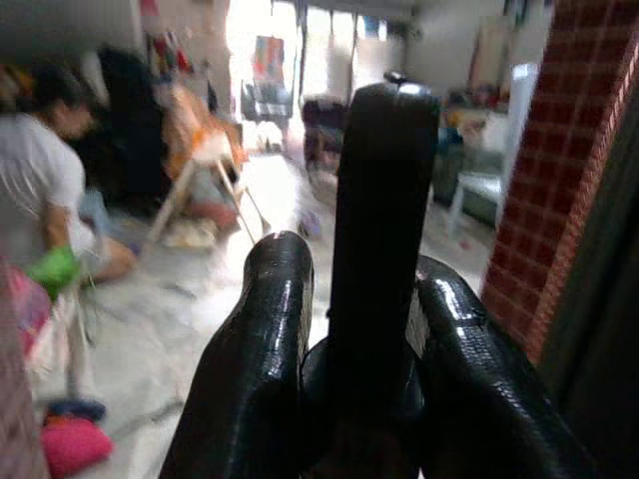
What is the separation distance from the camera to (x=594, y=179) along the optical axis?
705mm

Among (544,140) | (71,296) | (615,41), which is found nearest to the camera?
(615,41)

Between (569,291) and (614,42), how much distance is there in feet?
1.438

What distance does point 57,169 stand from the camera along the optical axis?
147.0 centimetres

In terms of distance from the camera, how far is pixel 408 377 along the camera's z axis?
0.069 meters

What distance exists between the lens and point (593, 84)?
673 mm

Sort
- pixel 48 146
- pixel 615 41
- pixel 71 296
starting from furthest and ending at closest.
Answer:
pixel 48 146 > pixel 71 296 > pixel 615 41

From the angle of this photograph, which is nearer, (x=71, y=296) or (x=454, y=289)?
(x=454, y=289)

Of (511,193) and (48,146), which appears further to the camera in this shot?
(48,146)

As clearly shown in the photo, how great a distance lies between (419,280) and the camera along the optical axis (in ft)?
0.234

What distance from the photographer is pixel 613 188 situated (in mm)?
718

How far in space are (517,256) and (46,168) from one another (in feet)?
5.083

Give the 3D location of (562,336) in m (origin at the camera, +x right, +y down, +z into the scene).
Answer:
(0.495, 0.204, 0.828)

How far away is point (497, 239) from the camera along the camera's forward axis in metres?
0.895

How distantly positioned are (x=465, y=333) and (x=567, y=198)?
0.804 metres

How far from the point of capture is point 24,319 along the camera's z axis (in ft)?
2.634

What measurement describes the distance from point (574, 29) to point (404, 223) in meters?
0.806

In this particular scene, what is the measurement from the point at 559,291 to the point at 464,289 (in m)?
0.837

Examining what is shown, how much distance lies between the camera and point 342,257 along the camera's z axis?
6.5cm

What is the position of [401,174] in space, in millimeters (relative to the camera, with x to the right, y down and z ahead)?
(12, -9, 60)

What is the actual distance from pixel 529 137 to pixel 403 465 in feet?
2.892

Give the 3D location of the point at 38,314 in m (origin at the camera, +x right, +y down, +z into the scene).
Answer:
(-0.595, 0.164, 0.854)

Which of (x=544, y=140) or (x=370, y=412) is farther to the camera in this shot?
(x=544, y=140)
